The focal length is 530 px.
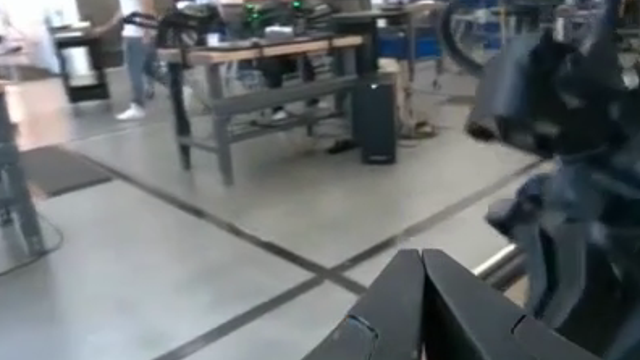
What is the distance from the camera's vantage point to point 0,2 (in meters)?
4.68

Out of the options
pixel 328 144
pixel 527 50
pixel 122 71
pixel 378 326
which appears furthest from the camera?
pixel 122 71

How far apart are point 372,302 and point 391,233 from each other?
2.64m

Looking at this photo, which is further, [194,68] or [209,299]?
[194,68]

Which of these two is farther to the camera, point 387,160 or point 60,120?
point 60,120

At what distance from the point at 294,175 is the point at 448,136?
4.709ft

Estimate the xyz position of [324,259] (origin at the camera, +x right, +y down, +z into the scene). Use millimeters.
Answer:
(25, 370, 2466)

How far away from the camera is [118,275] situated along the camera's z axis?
2477 mm

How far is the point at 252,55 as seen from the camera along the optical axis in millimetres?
3452

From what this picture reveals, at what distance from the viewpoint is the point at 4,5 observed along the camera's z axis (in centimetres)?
473.2

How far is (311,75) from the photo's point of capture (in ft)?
13.18

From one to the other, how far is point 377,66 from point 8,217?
100.19 inches

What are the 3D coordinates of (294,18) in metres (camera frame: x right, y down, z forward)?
(-0.167, -1.144, 3.747)

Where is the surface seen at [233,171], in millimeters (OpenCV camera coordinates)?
(-608, -59, 3852)

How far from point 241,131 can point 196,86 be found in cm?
45.1

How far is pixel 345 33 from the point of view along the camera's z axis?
3779 mm

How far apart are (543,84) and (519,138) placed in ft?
0.08

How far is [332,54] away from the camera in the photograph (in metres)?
3.91

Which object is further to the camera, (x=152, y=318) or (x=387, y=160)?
(x=387, y=160)

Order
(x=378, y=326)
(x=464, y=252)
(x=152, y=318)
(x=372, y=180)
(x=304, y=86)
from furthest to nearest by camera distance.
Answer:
(x=304, y=86) → (x=372, y=180) → (x=464, y=252) → (x=152, y=318) → (x=378, y=326)

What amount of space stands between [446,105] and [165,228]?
3155mm

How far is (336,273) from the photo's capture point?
2.33 meters

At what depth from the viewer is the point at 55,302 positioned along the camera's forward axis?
229.7cm
